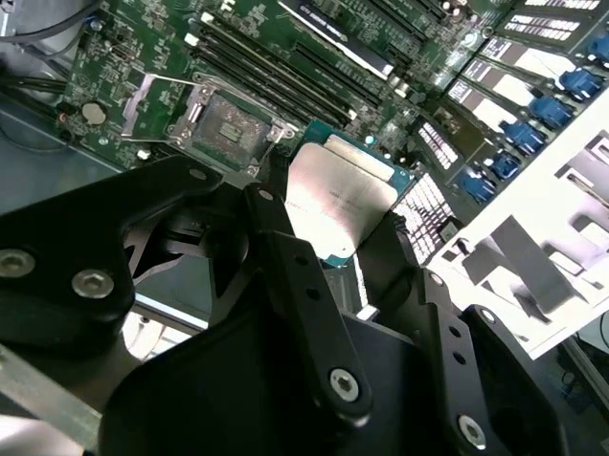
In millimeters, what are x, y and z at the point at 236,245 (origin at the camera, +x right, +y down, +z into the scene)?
(-19, 5, 106)

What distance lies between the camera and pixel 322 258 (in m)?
0.16

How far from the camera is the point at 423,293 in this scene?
0.355 ft

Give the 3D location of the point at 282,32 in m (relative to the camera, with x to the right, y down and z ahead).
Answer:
(-0.018, -0.162, 0.310)

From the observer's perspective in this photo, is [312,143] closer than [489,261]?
Yes

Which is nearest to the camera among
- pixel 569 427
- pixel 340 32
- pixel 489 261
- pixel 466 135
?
pixel 569 427

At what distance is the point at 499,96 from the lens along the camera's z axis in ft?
0.84

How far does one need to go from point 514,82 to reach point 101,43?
362mm

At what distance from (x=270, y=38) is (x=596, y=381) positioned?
1477 millimetres

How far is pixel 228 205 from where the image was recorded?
0.11 meters

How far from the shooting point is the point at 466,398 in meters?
0.07

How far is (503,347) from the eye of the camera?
0.10 meters

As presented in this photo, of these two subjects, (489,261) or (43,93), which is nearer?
(43,93)

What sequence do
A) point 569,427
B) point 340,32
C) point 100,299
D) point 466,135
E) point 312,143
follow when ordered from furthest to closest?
1. point 466,135
2. point 340,32
3. point 312,143
4. point 569,427
5. point 100,299

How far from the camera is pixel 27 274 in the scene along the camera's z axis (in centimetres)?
5.8

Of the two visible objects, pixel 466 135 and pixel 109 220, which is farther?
pixel 466 135

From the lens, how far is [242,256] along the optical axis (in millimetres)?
104

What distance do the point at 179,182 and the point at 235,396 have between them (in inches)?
2.26

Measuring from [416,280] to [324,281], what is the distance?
0.05 metres

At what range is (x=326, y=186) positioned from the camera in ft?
0.47

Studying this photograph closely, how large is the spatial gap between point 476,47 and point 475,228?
0.18 metres

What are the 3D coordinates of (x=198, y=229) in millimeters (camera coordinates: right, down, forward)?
(-28, 1, 102)

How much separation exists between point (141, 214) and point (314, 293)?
0.04m
